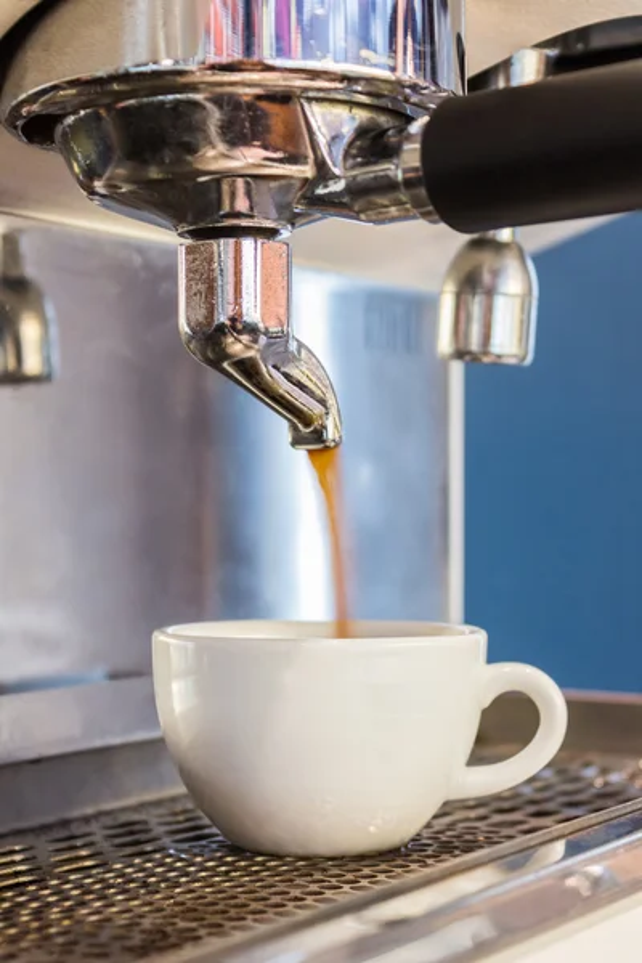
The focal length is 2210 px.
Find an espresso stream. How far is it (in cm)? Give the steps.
Position in the image: (334, 530)
Opposite edges: (326, 448), (345, 637)
Span in pixels = √((345 - 326)² + (637 - 448)²) = 190 px
Actual span ≈ 5.2 cm
Depth = focal length × actual span / span in pixels = 2210 × 5.2 / 190 = 60.5 cm
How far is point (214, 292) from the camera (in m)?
0.533
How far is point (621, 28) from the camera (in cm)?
58.9
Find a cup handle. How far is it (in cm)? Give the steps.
Position in the image: (538, 742)
Opposite edges: (490, 795), (541, 673)
Span in pixels = √((541 - 490)² + (795 - 673)²) = 132 px
Actual span ≈ 3.5 cm
Depth = focal length × actual span / span in pixels = 2210 × 3.5 / 132 = 58.6 cm
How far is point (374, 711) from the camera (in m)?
0.551
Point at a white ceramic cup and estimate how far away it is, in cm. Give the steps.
Position in the image: (337, 727)
Opposite edges: (161, 724), (565, 727)
Span in pixels = √((565 - 161)² + (727 - 724)²) = 404 px
Actual span ≈ 10.1 cm
Depth = focal length × actual span / span in pixels = 2210 × 10.1 / 404 = 55.2 cm
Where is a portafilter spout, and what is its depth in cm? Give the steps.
Position in the image: (255, 333)
Opposite edges: (199, 241), (326, 446)
Span in pixels = √((326 - 199)² + (446 - 241)²) = 241 px
Actual span ≈ 5.8 cm
Depth = focal length × actual span / span in pixels = 2210 × 5.8 / 241 = 53.2 cm
